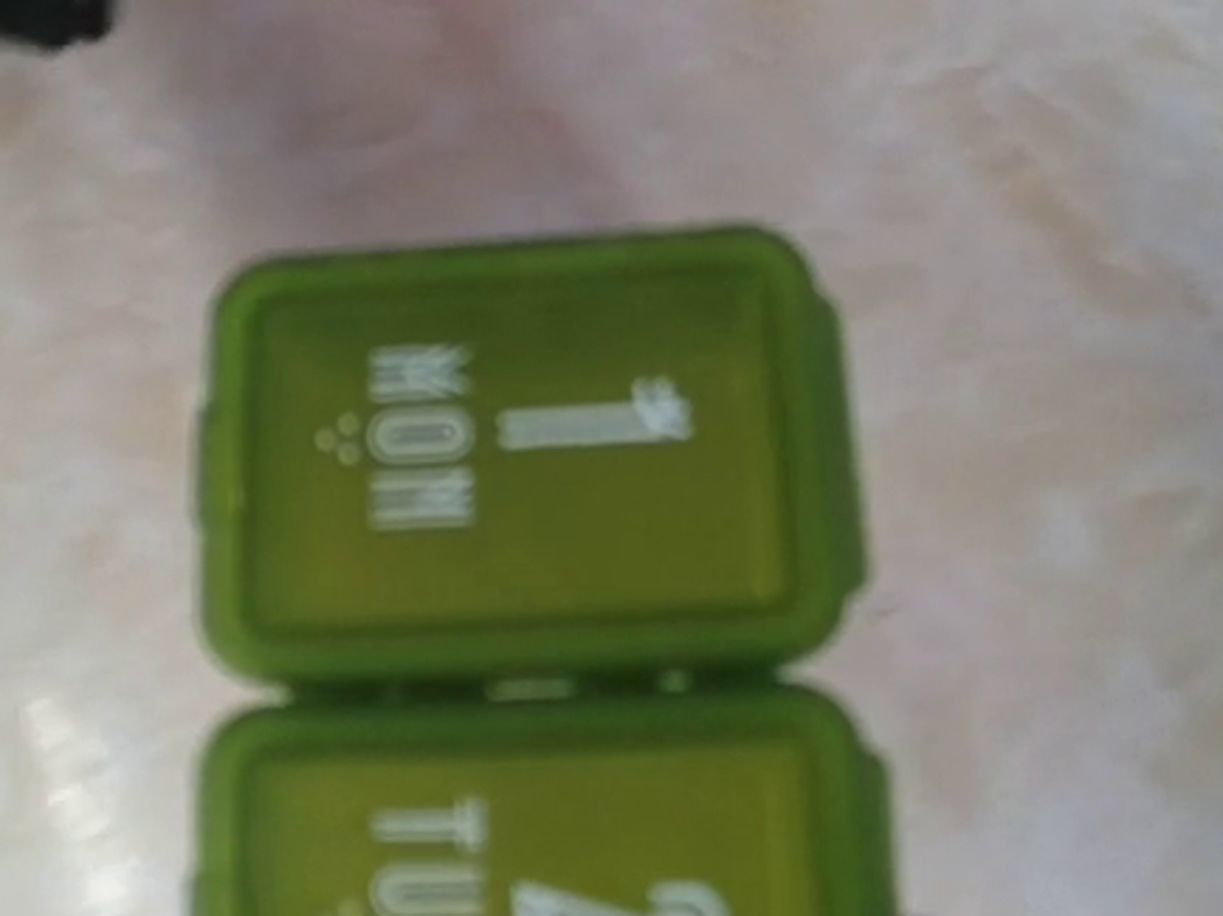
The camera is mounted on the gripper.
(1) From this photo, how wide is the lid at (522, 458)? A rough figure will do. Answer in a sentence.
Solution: The physical width of the lid at (522, 458) comes out to 1 inch.
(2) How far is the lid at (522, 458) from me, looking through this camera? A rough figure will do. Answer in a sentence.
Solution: Relative to the camera, the lid at (522, 458) sits at a depth of 3 inches.
